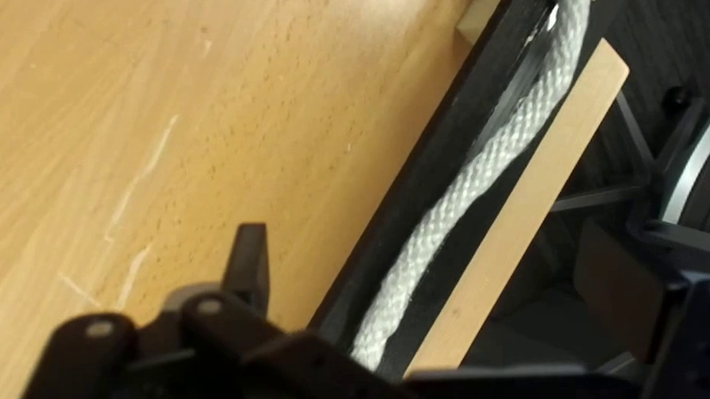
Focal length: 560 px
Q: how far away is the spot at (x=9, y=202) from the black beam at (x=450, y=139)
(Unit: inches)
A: Close to 10 in.
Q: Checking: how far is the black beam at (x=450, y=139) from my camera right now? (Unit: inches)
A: The camera is 15 in from the black beam at (x=450, y=139).
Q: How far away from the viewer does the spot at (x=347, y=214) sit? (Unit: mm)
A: The spot at (x=347, y=214) sits about 393 mm away.
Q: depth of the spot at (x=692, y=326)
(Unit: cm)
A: 10 cm, roughly.
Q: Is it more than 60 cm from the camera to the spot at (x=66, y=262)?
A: No
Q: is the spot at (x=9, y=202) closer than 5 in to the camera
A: No
